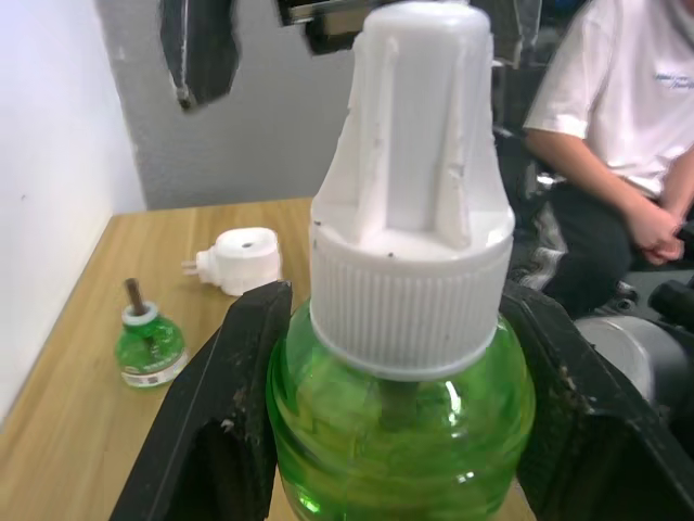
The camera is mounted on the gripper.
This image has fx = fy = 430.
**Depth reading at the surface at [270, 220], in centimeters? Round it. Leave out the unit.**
51

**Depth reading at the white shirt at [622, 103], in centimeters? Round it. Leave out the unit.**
88

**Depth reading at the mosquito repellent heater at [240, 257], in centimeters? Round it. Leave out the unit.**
36

